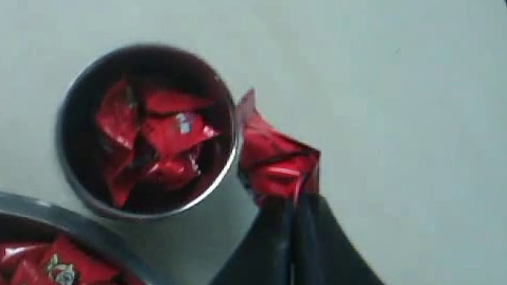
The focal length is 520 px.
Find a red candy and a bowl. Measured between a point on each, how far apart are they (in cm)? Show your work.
Red candy: at (67, 264), depth ≈ 22.2 cm
Bowl: at (168, 63), depth ≈ 21.3 cm
Offset in the image plane ≈ 9.5 cm
Depth offset = 22.2 - 21.3 = 0.9 cm
Total distance = √(offset in the image plane² + depth offset²) = √(9.5² + 0.9²) = 9.5 cm
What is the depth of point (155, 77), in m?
0.22
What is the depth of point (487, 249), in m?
0.33
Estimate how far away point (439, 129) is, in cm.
33.4
